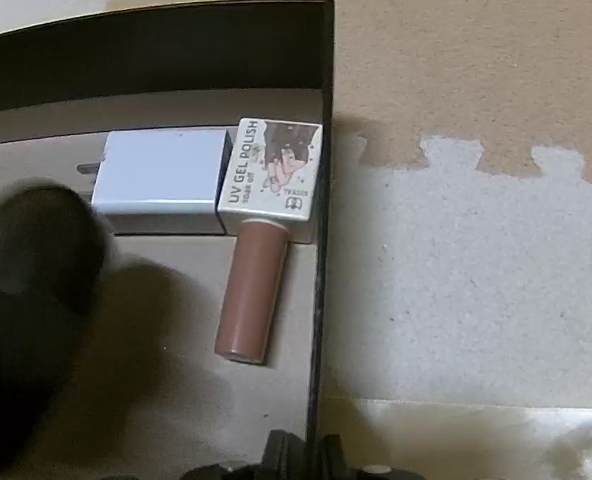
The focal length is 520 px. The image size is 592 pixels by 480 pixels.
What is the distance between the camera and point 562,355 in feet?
0.542

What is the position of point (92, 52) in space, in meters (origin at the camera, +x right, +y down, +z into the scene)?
(-0.072, -0.069, 0.170)

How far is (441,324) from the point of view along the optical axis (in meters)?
0.173

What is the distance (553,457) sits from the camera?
0.147 meters

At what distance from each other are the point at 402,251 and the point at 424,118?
0.060 metres

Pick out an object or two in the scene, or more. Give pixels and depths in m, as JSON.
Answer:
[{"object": "gel polish bottle", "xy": [266, 224], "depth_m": 0.171}, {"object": "white charger", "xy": [159, 177], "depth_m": 0.175}, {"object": "foam puzzle floor mat", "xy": [504, 278], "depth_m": 0.178}]

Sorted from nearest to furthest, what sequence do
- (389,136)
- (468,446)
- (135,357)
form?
(468,446) → (135,357) → (389,136)

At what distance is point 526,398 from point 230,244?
11.8cm

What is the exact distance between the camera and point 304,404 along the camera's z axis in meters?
0.165

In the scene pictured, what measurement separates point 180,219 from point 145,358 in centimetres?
5.0

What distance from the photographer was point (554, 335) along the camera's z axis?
168mm

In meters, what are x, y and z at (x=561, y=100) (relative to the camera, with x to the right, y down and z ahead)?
(0.118, -0.066, 0.208)

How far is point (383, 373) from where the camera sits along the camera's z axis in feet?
0.552

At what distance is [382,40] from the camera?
0.226 m

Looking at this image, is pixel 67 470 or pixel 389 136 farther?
pixel 389 136

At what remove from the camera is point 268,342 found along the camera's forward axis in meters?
0.174

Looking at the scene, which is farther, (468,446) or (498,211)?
(498,211)

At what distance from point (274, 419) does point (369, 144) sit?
0.110m
